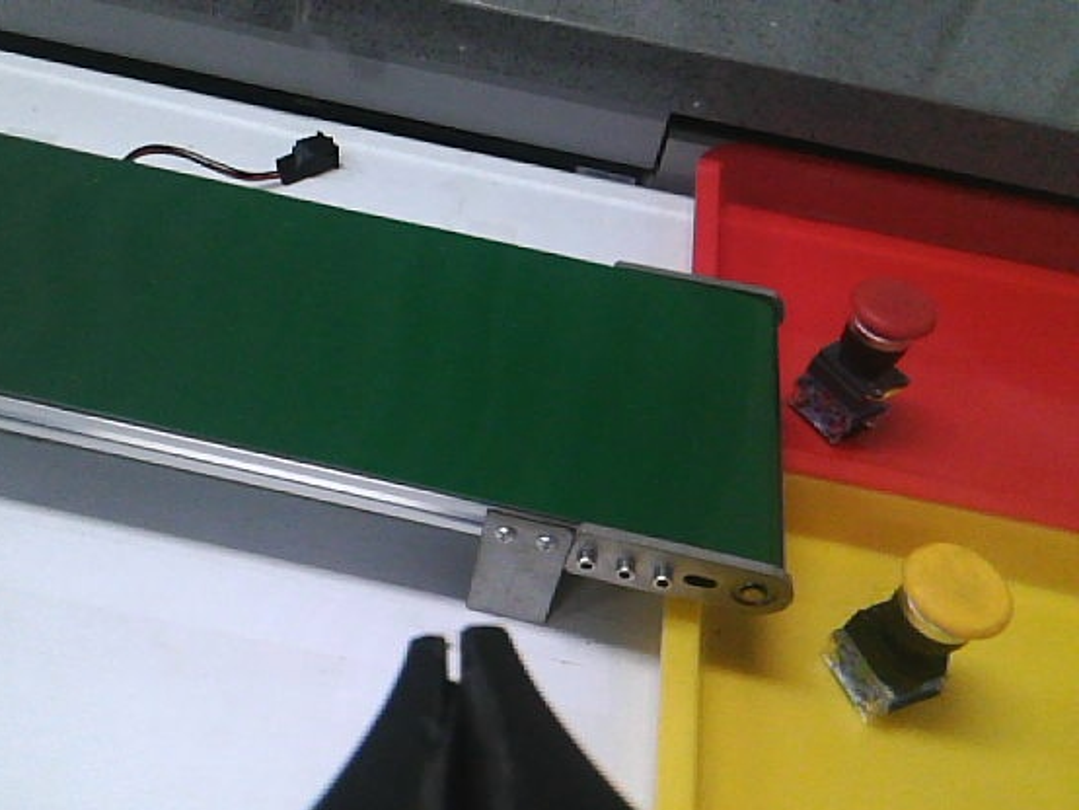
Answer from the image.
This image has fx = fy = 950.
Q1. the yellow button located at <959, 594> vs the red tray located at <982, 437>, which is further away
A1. The red tray is further.

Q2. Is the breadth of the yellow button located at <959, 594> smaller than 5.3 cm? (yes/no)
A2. Yes

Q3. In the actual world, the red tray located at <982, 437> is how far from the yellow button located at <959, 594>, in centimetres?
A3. That's roughly 17.9 cm.

